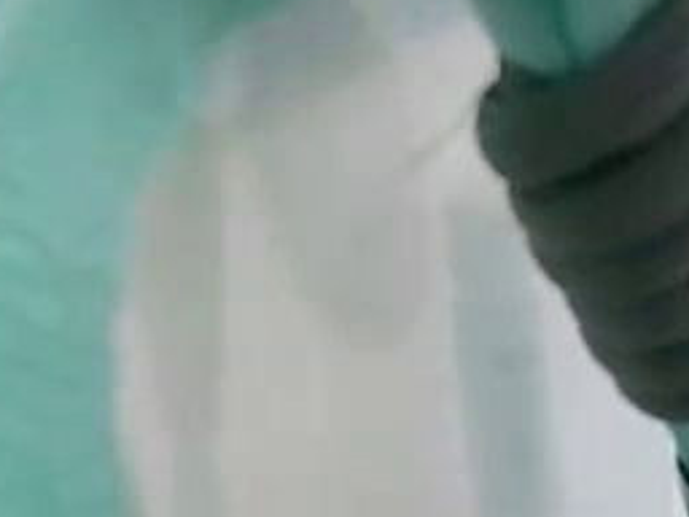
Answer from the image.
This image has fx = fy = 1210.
What is the direct line distance between the grey bead seen at (x=644, y=214) and point (x=122, y=68), in metres? Return JSON. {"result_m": 0.062}
What is the direct line distance between point (x=658, y=28) and point (x=641, y=144), in metres? Return JSON. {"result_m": 0.013}
What is the direct line distance between point (x=641, y=125) and point (x=609, y=98), in metres? Return JSON. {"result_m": 0.005}
